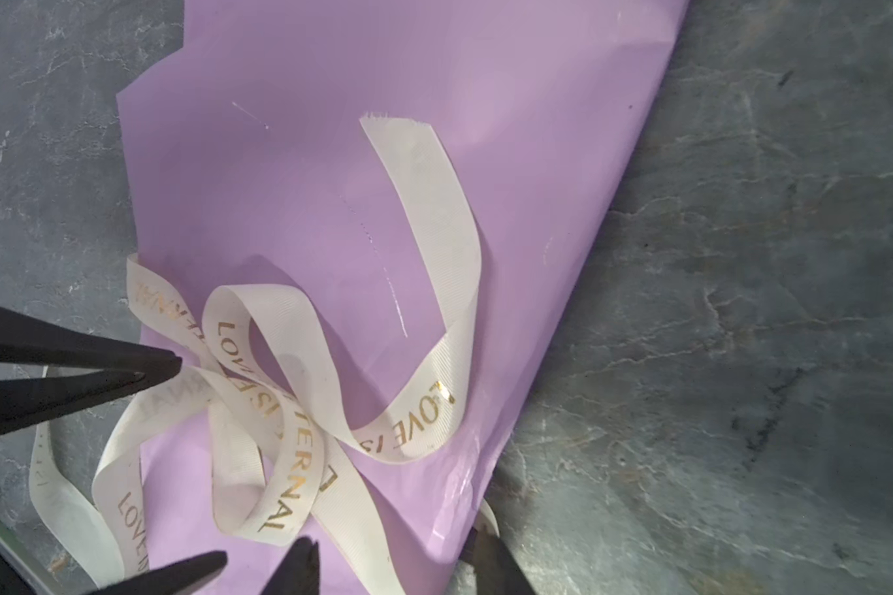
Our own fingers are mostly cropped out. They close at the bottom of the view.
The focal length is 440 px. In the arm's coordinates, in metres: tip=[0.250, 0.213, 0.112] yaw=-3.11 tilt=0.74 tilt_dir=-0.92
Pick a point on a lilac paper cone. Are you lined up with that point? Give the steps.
Lilac paper cone: pixel (407, 68)
Going straight down, the gripper lands at: (486, 479)
Gap right in the image ~ -0.023 m
Gap up in the image ~ 0.149 m
Image right, in the arm's axes = (cos(yaw), sin(yaw)) = (cos(-3.11), sin(-3.11)) = (-1.000, -0.032)
Image up, in the arm's axes = (-sin(yaw), cos(yaw)) = (0.032, -1.000)
Move = gap right * image right + gap up * image up = -0.023 * (-1.000, -0.032) + 0.149 * (0.032, -1.000) = (0.028, -0.148) m
Target = tip + move = (0.250, 0.213) + (0.028, -0.148) = (0.278, 0.065) m
Distance to move = sqrt(0.028**2 + (-0.148)**2) = 0.151 m
Lined up (within 0.02 m)? 0.151 >= 0.02, so no
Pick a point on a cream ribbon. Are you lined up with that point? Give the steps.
Cream ribbon: pixel (298, 475)
Going straight down, the gripper lands at: (486, 479)
Gap right in the image ~ -0.072 m
Gap up in the image ~ -0.003 m
Image right, in the arm's axes = (cos(yaw), sin(yaw)) = (cos(-3.11), sin(-3.11)) = (-1.000, -0.032)
Image up, in the arm's axes = (-sin(yaw), cos(yaw)) = (0.032, -1.000)
Move = gap right * image right + gap up * image up = -0.072 * (-1.000, -0.032) + (-0.003) * (0.032, -1.000) = (0.072, 0.005) m
Target = tip + move = (0.250, 0.213) + (0.072, 0.005) = (0.322, 0.218) m
Distance to move = sqrt(0.072**2 + 0.005**2) = 0.072 m
Lined up (within 0.02 m)? 0.072 >= 0.02, so no
